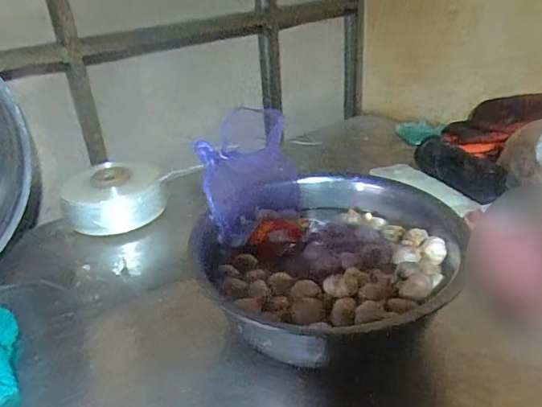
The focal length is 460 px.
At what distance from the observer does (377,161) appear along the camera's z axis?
1496 millimetres

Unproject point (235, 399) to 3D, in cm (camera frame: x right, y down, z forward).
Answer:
(-5.2, 28.5, 66.6)

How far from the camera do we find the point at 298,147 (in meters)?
1.508

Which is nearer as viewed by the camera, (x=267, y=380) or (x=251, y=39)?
(x=267, y=380)

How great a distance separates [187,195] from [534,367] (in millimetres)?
1056

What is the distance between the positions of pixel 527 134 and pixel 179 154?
973 millimetres

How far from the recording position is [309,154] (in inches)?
59.64

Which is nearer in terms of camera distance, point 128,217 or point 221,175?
point 221,175

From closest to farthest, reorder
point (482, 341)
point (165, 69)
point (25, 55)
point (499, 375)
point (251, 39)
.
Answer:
point (499, 375) → point (482, 341) → point (25, 55) → point (165, 69) → point (251, 39)

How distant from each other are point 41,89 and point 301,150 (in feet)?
2.556

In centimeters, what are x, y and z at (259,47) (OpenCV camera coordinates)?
(-3.6, -47.4, 139.8)

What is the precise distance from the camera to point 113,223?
1.060m

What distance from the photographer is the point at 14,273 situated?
116.8cm

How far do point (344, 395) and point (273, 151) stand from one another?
0.428 m

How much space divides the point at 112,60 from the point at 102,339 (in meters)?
0.704

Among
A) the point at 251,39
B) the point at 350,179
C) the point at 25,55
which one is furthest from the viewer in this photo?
the point at 251,39

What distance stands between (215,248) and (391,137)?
88.6 centimetres

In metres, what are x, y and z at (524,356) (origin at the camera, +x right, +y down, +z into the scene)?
(0.406, 0.245, 0.734)

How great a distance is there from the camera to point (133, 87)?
1.241m

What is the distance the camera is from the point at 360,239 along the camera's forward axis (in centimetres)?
84.4

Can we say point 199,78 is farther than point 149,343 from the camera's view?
Yes

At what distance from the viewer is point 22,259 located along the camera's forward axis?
1.180 m

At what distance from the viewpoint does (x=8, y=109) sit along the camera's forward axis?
3.173ft
